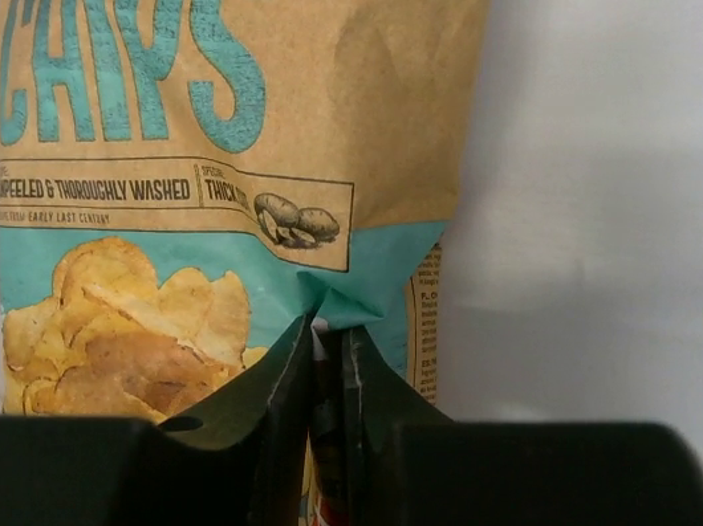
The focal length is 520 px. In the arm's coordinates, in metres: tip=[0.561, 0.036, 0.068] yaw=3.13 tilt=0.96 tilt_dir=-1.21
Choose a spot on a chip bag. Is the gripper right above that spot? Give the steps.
Chip bag: pixel (192, 146)
Spot straight below the gripper: (393, 316)
Gap right in the image ≈ -0.028 m
Gap up in the image ≈ 0.051 m
Image right, in the arm's axes = (cos(yaw), sin(yaw)) = (cos(3.13), sin(3.13)) = (-1.000, 0.012)
Image up, in the arm's axes = (-sin(yaw), cos(yaw)) = (-0.012, -1.000)
Move = gap right × image right + gap up × image up = -0.028 × (-1.000, 0.012) + 0.051 × (-0.012, -1.000) = (0.027, -0.051) m
Goal = tip + move = (0.561, 0.036) + (0.027, -0.051) = (0.588, -0.015) m
Distance to move = √(0.027² + (-0.051)²) = 0.058 m
Lined up (within 0.02 m)? 0.058 ≥ 0.02, so no
